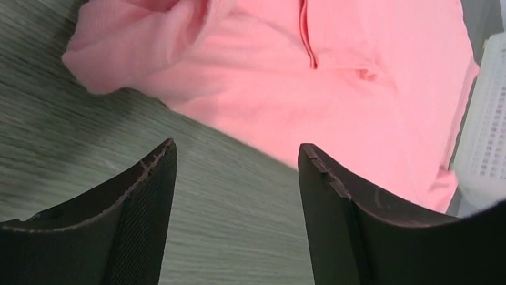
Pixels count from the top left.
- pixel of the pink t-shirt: x=320, y=7
